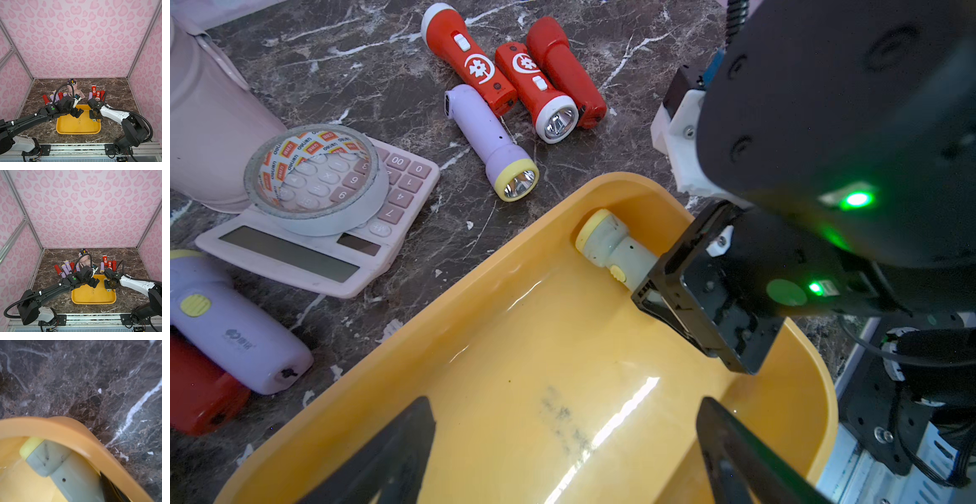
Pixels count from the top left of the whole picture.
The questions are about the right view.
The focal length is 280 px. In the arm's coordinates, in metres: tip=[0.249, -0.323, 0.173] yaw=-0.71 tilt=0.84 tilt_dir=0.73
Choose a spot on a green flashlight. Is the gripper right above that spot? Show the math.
Green flashlight: at (607, 247)
Going straight down, the gripper lands at: (538, 382)
Offset right in the image ~ 0.054 m
Offset up in the image ~ 0.103 m
Image right, in the arm's axes = (cos(yaw), sin(yaw)) = (cos(-0.71), sin(-0.71)) = (0.758, -0.652)
Image up, in the arm's axes = (-sin(yaw), cos(yaw)) = (0.652, 0.758)
Move = offset right * image right + offset up * image up = 0.054 * (0.758, -0.652) + 0.103 * (0.652, 0.758) = (0.108, 0.043) m
Target = tip + move = (0.249, -0.323) + (0.108, 0.043) = (0.357, -0.280) m
Distance to move = sqrt(0.108**2 + 0.043**2) = 0.116 m
Lined up (within 0.02 m)? 0.116 >= 0.02, so no
